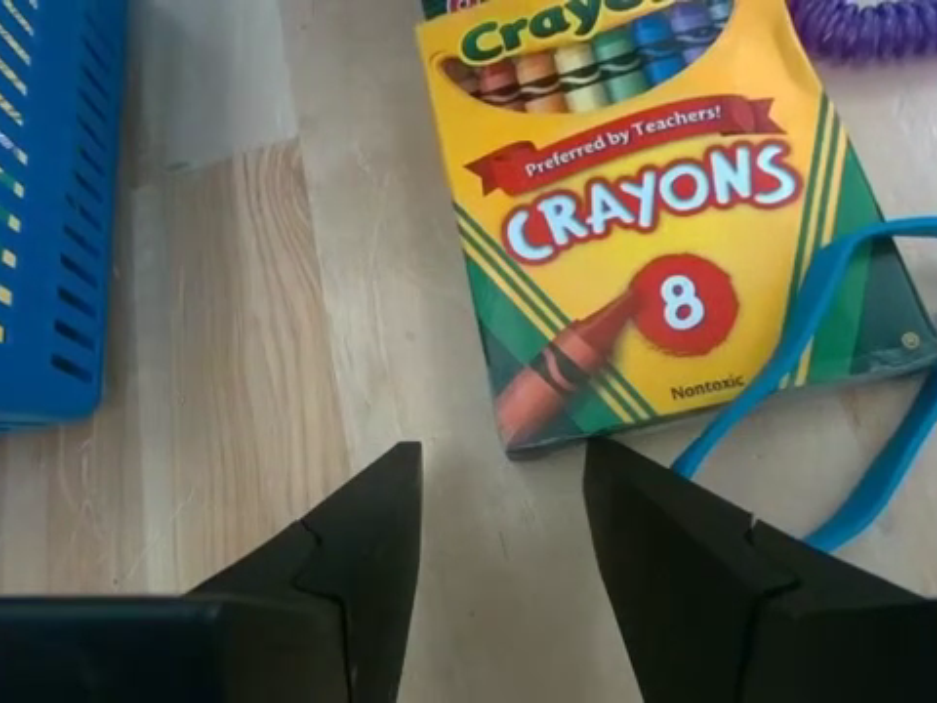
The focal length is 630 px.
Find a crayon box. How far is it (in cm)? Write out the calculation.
Pixel: (656, 178)
Edge pixels: (459, 231), (853, 149)
Span in the image = √((853 - 459)² + (231 - 149)²) = 402 px
Physical span ≈ 6.8 cm
Depth = focal length · physical span / span in the image = 630 · 6.8 / 402 = 10.7 cm
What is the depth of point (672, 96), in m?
0.114
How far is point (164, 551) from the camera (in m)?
0.119
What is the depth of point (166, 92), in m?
0.155
